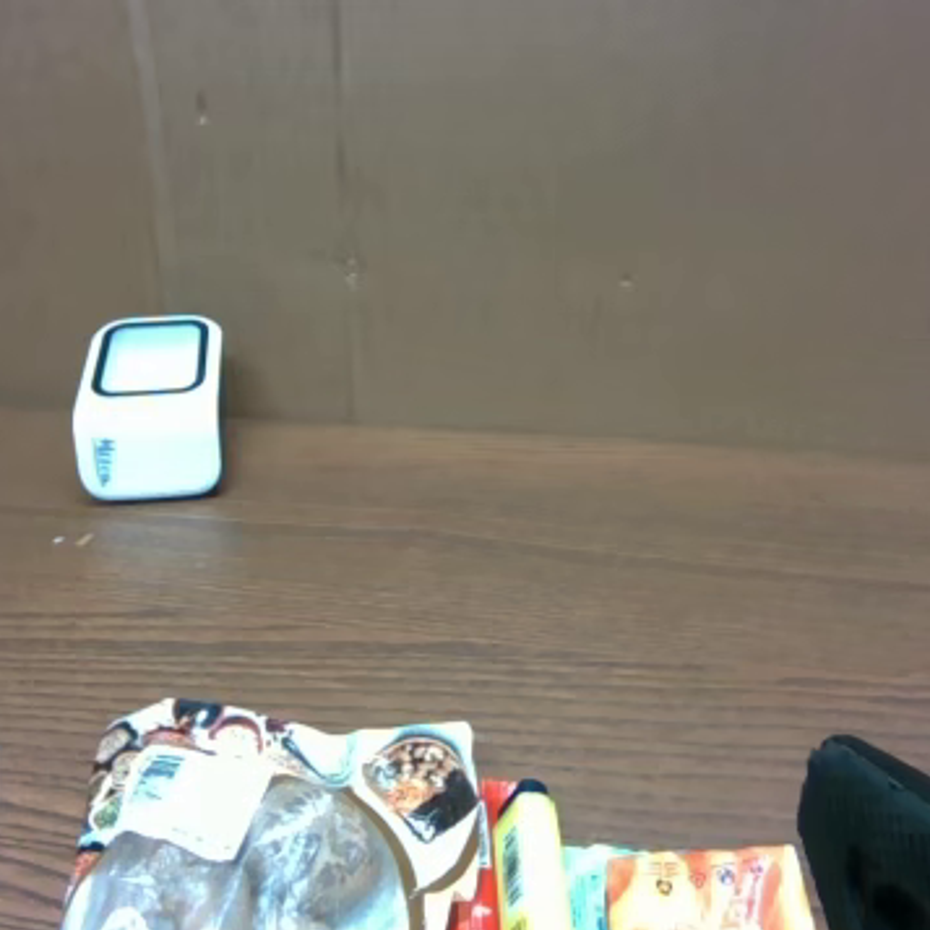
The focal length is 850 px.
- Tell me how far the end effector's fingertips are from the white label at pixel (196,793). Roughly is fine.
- 22cm.
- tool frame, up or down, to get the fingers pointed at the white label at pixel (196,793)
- Down.
